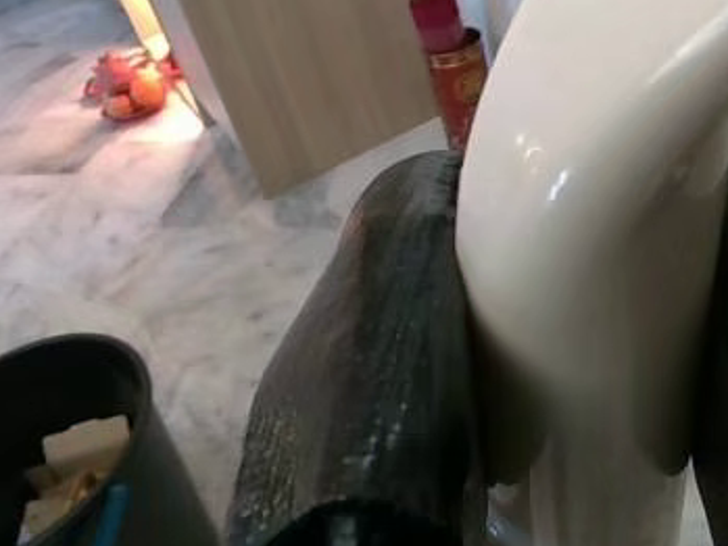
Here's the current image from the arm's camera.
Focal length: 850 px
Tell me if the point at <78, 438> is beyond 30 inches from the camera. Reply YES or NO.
YES
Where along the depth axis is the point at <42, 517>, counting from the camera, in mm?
1004 millimeters
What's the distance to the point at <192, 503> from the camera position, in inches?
38.9 inches
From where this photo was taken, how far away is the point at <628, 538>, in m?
0.085 meters
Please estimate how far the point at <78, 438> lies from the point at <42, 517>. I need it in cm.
8.8 centimeters
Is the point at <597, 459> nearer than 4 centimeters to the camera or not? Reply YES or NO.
NO
